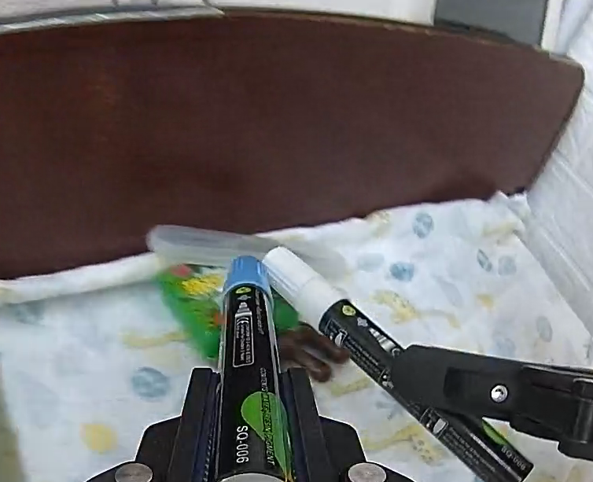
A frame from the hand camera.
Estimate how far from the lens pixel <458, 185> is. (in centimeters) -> 36.8 cm.
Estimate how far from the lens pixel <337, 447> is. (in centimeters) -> 8.8 cm.
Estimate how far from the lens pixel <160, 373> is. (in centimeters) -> 24.0 cm.
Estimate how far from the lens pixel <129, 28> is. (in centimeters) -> 16.7 cm.
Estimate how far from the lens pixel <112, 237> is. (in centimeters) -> 24.1 cm.
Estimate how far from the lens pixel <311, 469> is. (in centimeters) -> 8.0 cm.
